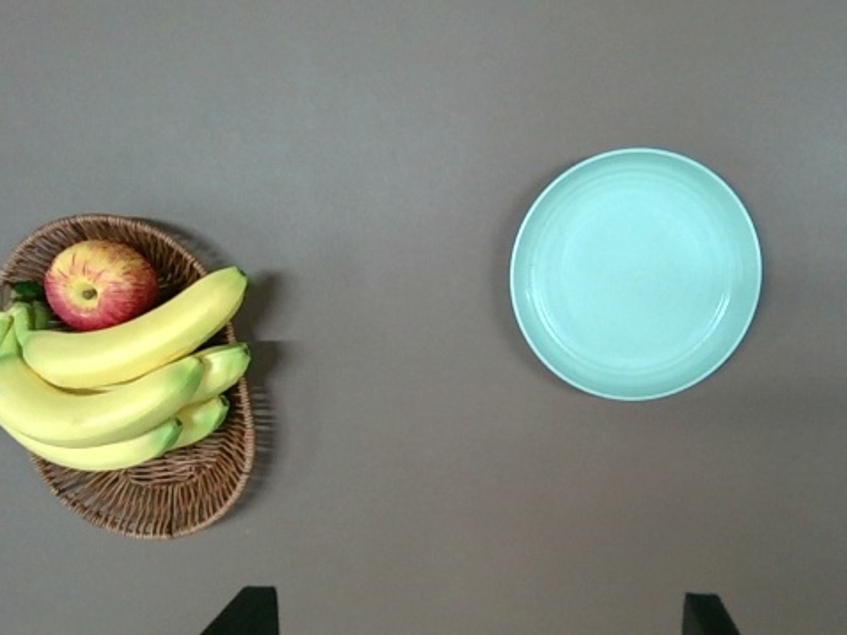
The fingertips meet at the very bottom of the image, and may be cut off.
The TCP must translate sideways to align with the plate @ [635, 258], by 0.100m right.
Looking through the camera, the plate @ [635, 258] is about 0.561m away.
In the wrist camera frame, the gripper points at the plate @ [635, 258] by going up.
